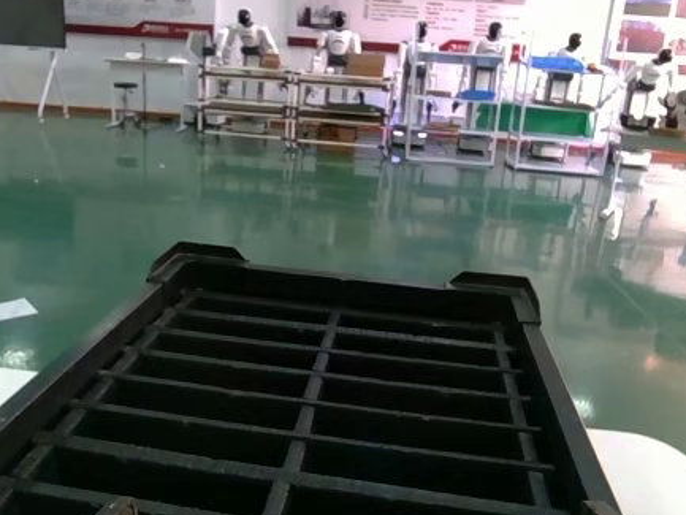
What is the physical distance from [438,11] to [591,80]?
1.90 meters

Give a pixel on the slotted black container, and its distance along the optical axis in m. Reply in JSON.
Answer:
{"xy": [333, 420], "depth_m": 0.411}

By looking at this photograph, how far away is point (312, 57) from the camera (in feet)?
23.96

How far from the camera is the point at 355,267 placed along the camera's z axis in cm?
354.7

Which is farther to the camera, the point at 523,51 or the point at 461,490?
the point at 523,51

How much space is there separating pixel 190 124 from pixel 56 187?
10.329 ft

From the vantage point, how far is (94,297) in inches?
108.43

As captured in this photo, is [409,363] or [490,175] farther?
[490,175]

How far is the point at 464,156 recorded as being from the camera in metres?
7.31

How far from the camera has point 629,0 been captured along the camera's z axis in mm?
6829

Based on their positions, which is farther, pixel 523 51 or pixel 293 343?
pixel 523 51

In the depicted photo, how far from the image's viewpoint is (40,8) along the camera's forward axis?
7.28 metres

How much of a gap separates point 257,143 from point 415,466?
744.7cm

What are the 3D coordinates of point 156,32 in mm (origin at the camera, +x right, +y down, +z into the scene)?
(-2296, -2764, 7482)

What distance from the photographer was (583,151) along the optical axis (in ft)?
23.64

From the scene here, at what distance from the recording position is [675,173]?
717.6 cm

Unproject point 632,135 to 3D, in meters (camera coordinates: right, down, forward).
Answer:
(2.381, -1.004, 5.154)

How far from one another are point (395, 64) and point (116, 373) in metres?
7.42
